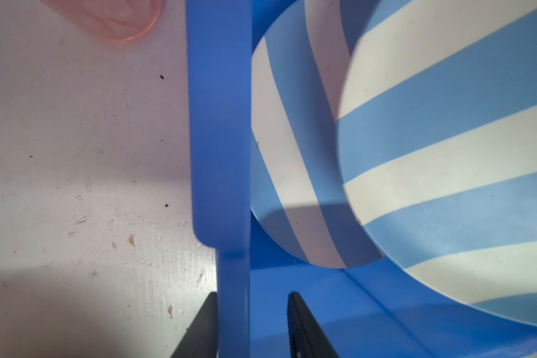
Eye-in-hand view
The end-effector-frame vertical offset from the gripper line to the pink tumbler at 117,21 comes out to eleven centimetres up.
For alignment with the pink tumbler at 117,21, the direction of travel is left.
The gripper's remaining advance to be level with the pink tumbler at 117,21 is eleven centimetres.
